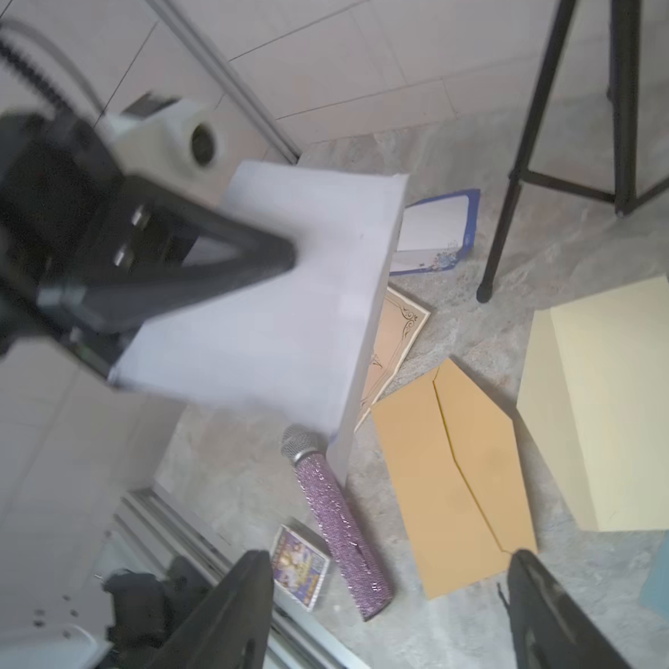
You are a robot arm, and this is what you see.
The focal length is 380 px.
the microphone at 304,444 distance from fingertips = 43.3 cm.
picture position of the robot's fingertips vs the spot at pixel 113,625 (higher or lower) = Higher.
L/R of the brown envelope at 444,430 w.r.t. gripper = Right.
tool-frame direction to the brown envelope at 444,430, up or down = Down.
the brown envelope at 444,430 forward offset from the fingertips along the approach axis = 30.9 cm.
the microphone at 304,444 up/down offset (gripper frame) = 24.7 cm down.
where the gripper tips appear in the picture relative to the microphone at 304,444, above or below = Below.
